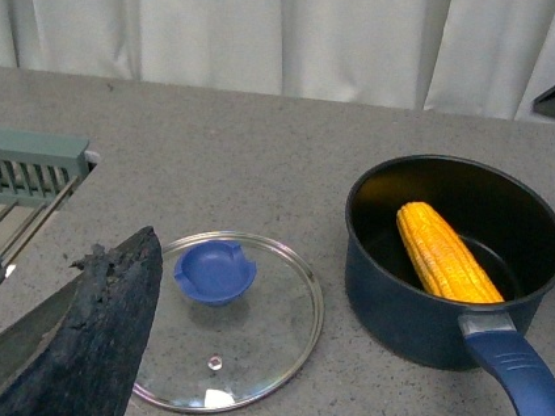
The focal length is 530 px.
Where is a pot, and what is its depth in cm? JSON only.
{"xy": [516, 238], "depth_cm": 45.1}
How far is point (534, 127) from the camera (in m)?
0.706
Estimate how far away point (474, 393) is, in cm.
37.6
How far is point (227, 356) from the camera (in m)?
0.389
